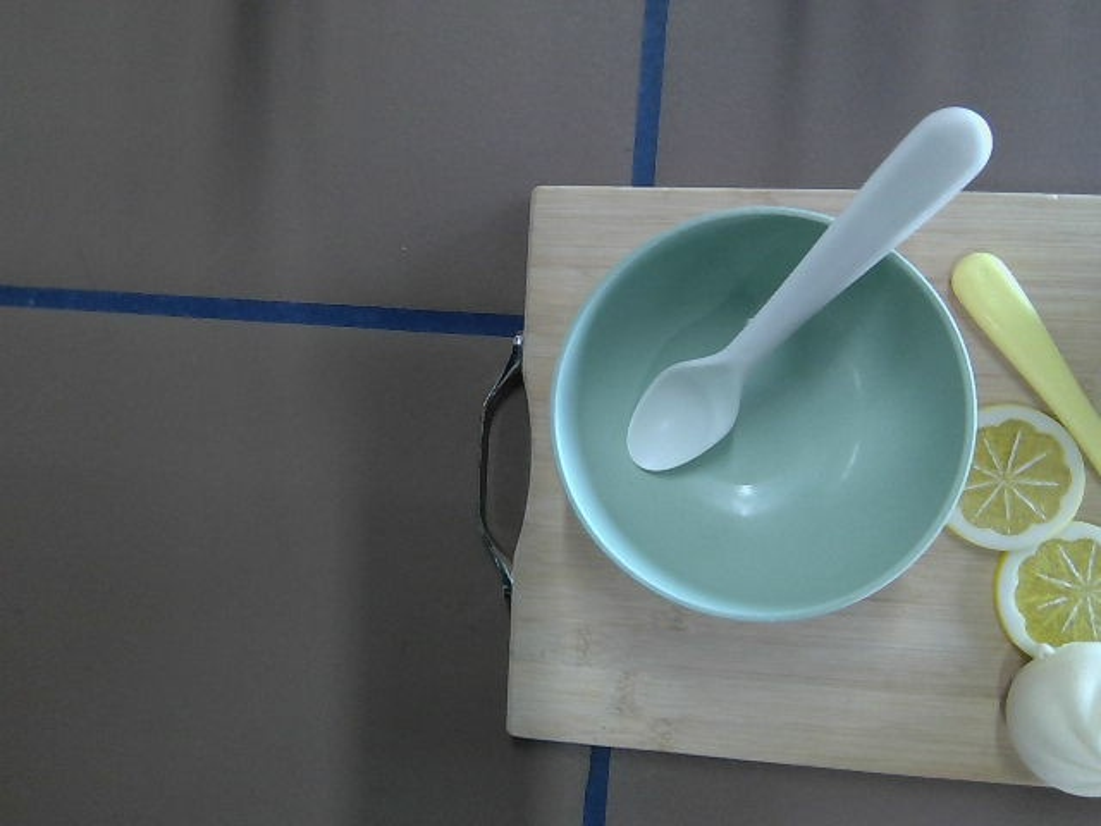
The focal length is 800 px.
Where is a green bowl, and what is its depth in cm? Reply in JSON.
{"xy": [831, 486], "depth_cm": 29.5}
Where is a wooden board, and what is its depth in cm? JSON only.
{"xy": [891, 684], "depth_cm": 33.1}
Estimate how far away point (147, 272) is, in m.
0.375
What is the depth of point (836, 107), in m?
0.338
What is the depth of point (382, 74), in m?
0.360
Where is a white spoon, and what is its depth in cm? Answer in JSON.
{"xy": [685, 412], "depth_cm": 30.1}
